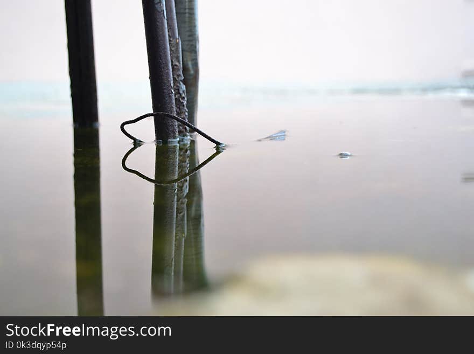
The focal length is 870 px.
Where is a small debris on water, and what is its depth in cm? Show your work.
Pixel: (275, 136)
Endpoints: (257, 140), (286, 133)
Size in pixels = sqrt((286 - 257)^2 + (140 - 133)^2) = 30 px
Physical size: about 4.0 cm
Distance = focal length * physical size / size in pixels = 870 * 4.0 / 30 = 116.0 cm
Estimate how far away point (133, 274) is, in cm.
62.3
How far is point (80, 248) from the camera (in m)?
0.66
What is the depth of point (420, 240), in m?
0.67
